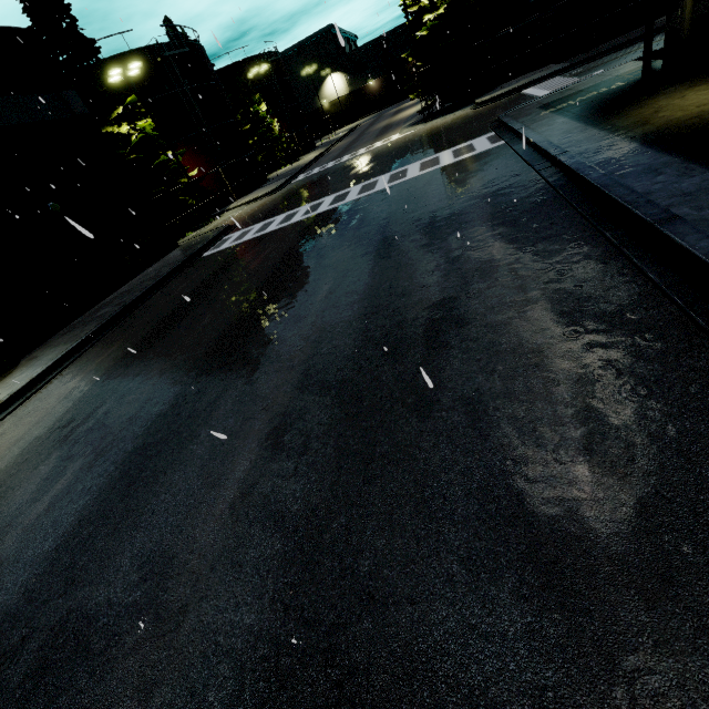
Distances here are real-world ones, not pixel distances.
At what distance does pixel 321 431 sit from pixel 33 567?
4149 millimetres

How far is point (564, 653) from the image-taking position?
2.21 m

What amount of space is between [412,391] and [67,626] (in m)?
4.53

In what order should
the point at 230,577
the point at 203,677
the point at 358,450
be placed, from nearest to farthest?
the point at 203,677
the point at 230,577
the point at 358,450

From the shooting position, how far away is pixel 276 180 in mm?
35906

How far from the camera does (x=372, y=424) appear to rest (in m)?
4.35

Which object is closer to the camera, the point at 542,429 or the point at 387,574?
the point at 387,574

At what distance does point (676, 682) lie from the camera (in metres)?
1.96

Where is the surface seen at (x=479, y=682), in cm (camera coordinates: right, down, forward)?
(79, 208, 225)

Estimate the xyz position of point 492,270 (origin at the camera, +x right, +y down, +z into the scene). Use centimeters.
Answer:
(240, -145, 616)

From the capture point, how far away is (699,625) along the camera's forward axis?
2090mm

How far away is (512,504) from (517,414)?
1.00 metres

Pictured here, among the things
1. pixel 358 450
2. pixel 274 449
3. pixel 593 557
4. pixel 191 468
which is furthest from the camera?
pixel 191 468

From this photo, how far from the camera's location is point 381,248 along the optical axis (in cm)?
910

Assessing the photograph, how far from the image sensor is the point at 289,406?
17.4ft

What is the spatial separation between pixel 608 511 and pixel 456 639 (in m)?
1.48

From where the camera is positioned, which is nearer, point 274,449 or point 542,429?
point 542,429

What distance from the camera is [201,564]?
12.1ft

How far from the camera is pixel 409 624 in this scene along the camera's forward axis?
2623mm

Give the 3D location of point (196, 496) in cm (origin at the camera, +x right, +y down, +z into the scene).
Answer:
(-201, 181, 452)

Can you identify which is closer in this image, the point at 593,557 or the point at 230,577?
the point at 593,557

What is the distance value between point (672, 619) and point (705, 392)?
2.00m

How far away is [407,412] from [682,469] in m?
2.46
